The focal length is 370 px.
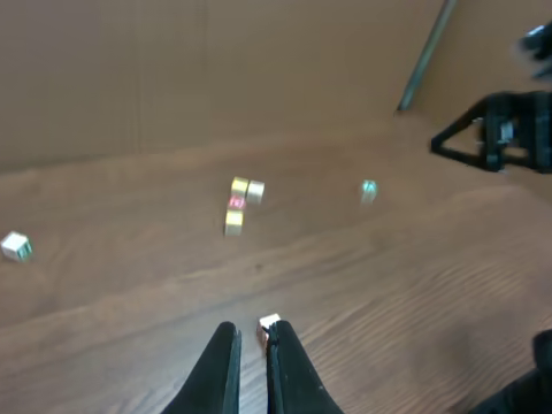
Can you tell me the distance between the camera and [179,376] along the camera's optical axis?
495 millimetres

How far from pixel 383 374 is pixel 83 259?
19.95 inches

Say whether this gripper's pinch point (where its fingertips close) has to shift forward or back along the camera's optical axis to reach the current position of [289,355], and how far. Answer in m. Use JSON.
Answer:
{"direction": "back", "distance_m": 0.020}

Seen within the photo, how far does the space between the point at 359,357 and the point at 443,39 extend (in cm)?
95.8

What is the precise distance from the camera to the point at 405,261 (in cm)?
73.9

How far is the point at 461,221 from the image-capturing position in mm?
865

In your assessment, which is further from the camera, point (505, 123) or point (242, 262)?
point (242, 262)

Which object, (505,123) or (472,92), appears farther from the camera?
(472,92)

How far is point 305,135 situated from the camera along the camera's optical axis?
1030 millimetres

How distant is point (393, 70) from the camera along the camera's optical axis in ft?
3.569

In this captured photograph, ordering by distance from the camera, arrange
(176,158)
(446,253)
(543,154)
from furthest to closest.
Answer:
(176,158), (446,253), (543,154)

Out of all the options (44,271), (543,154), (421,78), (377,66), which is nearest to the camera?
(543,154)

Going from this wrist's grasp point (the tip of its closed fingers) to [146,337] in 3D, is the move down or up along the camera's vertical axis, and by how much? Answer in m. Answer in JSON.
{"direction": "down", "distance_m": 0.155}

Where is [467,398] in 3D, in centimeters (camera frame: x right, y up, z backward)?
(27.5, -27.6, -55.5)

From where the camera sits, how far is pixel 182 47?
2.455ft

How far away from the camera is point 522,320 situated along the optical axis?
683 millimetres

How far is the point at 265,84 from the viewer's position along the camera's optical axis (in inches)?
35.57

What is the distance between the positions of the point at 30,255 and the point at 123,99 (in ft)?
1.182

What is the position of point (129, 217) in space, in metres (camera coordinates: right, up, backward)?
(-0.279, -0.021, -0.690)

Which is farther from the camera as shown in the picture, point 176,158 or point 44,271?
point 176,158

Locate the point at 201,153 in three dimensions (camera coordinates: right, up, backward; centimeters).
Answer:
(-17.9, 12.8, -88.5)

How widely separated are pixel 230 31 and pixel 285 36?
13.8 centimetres

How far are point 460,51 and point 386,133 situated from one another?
0.298 m

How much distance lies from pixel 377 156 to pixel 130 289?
2.333 ft

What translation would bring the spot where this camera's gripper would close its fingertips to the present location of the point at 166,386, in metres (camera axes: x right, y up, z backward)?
(-0.137, -0.204, -0.387)

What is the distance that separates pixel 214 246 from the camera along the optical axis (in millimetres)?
676

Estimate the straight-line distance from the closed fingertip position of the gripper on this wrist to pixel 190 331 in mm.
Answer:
490
